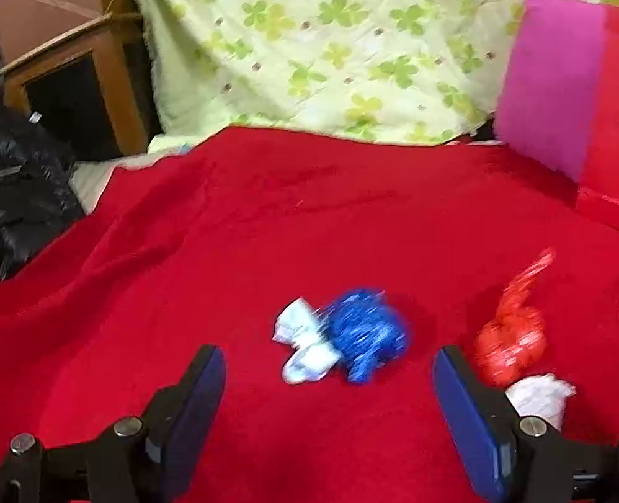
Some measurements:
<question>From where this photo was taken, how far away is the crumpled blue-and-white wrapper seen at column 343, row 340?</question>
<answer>330 mm.</answer>
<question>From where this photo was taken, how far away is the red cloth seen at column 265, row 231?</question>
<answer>575 mm.</answer>
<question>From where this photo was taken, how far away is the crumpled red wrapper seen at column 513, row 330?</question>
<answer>285 mm.</answer>
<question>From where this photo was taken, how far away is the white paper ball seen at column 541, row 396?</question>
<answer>236 mm.</answer>
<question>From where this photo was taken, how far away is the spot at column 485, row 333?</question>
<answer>300 mm.</answer>
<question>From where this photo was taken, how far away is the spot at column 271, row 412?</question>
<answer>323 mm.</answer>
